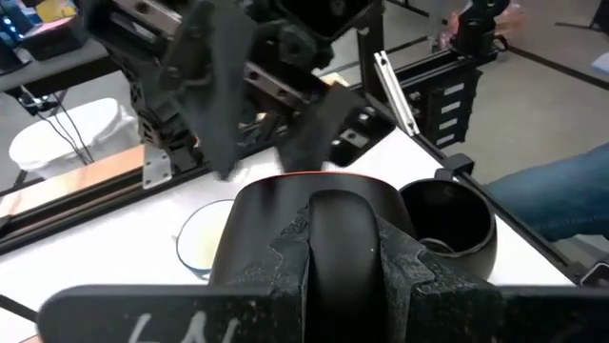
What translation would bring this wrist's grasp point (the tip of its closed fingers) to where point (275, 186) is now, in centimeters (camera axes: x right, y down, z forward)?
(-2.3, -1.4, 2.0)

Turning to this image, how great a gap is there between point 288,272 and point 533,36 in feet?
9.40

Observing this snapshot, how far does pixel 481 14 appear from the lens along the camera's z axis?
1.851 ft

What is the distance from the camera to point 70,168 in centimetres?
123.1

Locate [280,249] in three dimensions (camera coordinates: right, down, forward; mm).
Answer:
(-6, 18, 74)

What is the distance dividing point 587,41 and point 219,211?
272.7cm

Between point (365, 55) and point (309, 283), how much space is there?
53.5 cm

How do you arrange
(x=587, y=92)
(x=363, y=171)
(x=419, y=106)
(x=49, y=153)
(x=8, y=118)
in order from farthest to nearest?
1. (x=8, y=118)
2. (x=587, y=92)
3. (x=49, y=153)
4. (x=419, y=106)
5. (x=363, y=171)

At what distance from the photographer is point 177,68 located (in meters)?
0.15

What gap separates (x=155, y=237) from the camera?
46.2cm

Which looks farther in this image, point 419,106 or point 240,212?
point 419,106

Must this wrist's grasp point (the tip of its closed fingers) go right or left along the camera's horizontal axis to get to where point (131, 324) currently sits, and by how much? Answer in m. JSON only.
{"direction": "left", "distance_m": 0.031}

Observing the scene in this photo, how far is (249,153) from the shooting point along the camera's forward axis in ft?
1.83

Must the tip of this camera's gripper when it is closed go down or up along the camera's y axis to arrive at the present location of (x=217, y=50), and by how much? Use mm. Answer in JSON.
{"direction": "up", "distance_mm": 75}

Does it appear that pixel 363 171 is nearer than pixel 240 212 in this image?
No

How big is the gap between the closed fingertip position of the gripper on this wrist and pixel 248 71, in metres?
0.11

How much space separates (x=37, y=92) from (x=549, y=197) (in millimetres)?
1148

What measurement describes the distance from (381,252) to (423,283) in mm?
17

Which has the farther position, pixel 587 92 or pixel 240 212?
pixel 587 92

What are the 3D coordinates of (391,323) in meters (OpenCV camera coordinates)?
(0.019, 0.034, 0.071)

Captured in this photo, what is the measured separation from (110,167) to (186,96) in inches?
21.54

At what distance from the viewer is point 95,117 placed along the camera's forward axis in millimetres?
1322

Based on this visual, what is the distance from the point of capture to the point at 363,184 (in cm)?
12.8

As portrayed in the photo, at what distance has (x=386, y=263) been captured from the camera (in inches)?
2.79

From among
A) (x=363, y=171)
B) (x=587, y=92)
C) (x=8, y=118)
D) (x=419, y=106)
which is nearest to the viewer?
(x=363, y=171)

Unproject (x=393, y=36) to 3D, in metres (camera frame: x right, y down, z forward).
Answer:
(0.722, -1.151, 2.558)

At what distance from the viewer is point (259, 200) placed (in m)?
0.13
